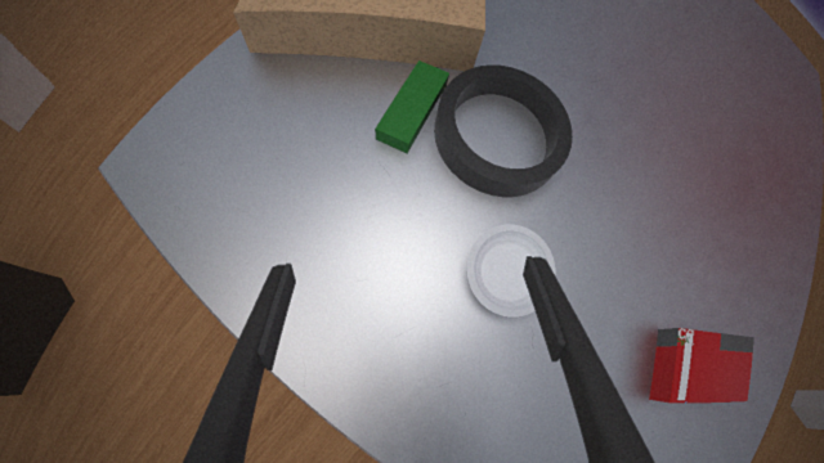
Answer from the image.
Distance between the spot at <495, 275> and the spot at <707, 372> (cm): 18.3
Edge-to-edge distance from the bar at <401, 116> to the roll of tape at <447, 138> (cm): 0.4
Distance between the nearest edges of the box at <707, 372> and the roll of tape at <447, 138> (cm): 14.3
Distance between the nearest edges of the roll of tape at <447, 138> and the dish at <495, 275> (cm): 2.3
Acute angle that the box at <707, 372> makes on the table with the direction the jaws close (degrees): 13
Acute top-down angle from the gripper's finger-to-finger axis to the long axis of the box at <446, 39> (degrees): 8
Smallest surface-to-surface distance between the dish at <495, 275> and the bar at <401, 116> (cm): 7.7
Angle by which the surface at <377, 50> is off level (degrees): 90
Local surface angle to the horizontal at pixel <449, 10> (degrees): 0
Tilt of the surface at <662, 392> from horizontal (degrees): 90
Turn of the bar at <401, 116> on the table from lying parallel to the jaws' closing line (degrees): 62
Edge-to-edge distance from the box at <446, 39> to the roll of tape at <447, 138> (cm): 1.2
